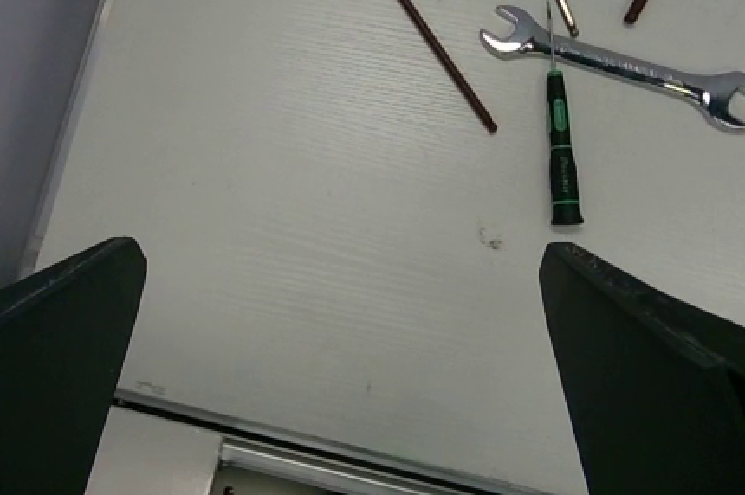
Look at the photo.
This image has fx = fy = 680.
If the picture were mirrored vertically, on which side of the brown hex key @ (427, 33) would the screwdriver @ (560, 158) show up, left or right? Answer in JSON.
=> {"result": "right"}
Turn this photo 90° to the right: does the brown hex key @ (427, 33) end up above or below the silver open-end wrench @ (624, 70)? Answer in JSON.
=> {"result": "above"}
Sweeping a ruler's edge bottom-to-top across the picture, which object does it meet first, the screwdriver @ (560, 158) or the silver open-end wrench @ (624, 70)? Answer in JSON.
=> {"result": "the screwdriver"}
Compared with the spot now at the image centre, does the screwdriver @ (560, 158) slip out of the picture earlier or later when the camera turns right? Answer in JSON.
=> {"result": "later"}
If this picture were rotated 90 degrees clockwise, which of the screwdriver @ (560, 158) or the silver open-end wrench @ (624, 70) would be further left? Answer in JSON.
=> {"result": "the screwdriver"}
